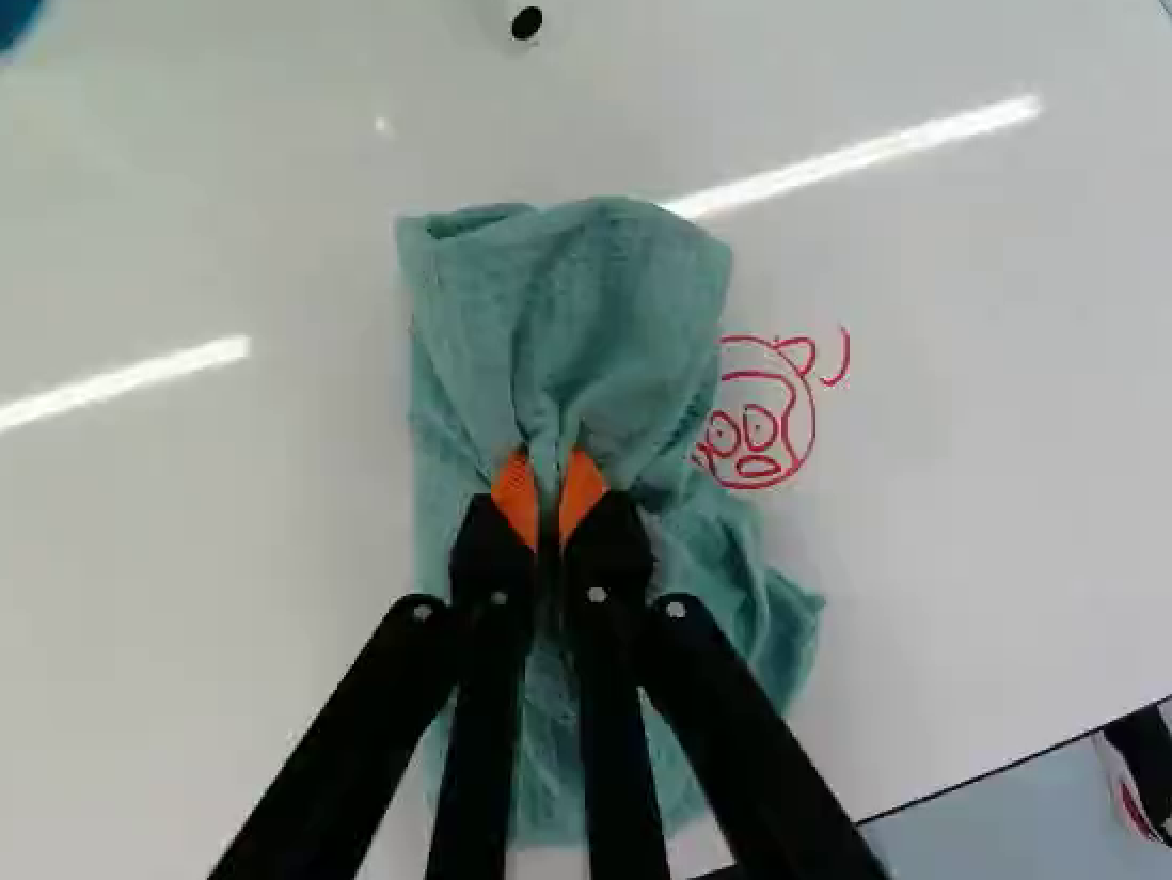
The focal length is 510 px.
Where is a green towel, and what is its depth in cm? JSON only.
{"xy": [568, 308], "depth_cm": 15.8}
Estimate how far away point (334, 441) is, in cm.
22.1
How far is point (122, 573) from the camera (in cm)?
21.6
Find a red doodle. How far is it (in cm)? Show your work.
Position in the image: (761, 434)
Endpoints: (753, 491), (789, 337)
Apparent size = √((789 − 753)² + (491 − 337)²) = 158 px
Real size ≈ 6.8 cm
Distance = focal length × real size / apparent size = 510 × 6.8 / 158 = 21.9 cm
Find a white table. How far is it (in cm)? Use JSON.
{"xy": [995, 503], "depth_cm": 20.4}
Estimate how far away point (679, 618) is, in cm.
12.0
